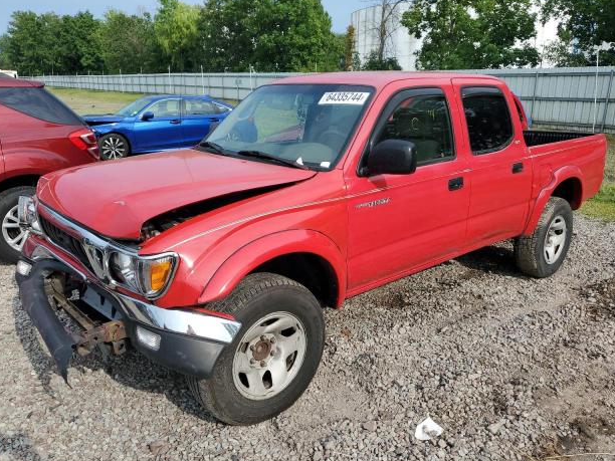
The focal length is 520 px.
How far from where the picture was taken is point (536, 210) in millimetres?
4811

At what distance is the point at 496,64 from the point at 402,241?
25668 millimetres

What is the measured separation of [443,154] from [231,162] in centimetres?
160

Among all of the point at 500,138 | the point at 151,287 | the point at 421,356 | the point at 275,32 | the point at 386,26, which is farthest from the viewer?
the point at 275,32

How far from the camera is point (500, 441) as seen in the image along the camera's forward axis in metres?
2.87

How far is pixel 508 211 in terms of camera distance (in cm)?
456

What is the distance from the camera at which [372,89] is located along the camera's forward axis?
11.7ft

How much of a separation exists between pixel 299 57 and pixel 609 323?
46.9m

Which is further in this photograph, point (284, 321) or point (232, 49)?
point (232, 49)

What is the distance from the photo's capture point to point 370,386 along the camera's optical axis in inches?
133

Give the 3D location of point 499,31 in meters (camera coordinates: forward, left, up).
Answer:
(25.99, -9.67, 9.99)

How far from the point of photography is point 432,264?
414cm

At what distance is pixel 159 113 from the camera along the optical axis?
40.6 feet

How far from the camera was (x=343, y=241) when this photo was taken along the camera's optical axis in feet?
10.8

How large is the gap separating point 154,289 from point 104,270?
361 mm

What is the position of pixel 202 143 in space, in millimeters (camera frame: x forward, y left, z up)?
(4156, 839, 698)

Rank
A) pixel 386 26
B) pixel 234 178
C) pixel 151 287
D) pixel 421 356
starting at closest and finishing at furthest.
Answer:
pixel 151 287 < pixel 234 178 < pixel 421 356 < pixel 386 26

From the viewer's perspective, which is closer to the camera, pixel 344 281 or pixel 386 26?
pixel 344 281

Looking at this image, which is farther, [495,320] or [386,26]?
[386,26]

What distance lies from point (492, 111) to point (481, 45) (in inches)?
959

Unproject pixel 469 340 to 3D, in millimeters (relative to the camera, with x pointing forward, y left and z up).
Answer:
(3969, -1244, -847)

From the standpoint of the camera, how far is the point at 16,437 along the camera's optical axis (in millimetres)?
2884

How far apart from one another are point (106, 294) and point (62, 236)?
0.61 meters
